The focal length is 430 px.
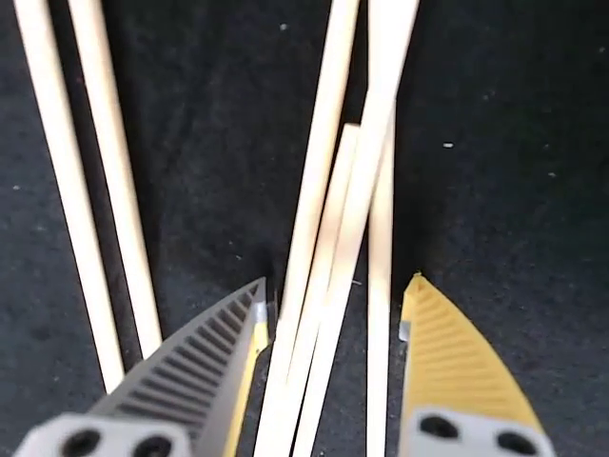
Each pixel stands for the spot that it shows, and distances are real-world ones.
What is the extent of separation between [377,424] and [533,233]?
0.078 meters

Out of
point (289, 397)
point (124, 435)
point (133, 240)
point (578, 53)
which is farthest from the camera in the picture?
point (289, 397)

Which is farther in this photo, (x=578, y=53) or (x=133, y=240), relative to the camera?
(x=133, y=240)

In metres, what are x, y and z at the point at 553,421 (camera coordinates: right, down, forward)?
(0.085, 0.065, 0.143)

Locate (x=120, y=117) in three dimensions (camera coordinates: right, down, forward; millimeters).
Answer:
(-42, -25, 104)

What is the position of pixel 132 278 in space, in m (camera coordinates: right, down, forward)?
(-0.045, 0.015, 0.121)

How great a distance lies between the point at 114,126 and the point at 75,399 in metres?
0.094

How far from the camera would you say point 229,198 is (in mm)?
113

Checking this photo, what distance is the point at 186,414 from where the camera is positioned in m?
0.079

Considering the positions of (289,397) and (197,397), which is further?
(289,397)

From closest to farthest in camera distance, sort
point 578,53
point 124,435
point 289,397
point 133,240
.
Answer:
point 124,435
point 578,53
point 133,240
point 289,397

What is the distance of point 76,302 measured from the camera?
0.417 ft

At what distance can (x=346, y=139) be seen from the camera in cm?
10.5

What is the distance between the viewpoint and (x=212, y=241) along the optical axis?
0.388ft

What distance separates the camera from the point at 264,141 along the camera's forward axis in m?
0.106

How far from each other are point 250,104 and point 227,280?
1.96 inches

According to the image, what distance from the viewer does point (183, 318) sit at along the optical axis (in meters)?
0.128

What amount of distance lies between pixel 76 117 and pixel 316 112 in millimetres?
58

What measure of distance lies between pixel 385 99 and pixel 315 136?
18 millimetres

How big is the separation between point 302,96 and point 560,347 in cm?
10.7

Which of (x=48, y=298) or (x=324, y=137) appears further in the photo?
(x=48, y=298)

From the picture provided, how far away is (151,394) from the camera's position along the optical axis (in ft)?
0.272

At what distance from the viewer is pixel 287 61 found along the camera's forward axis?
98 millimetres
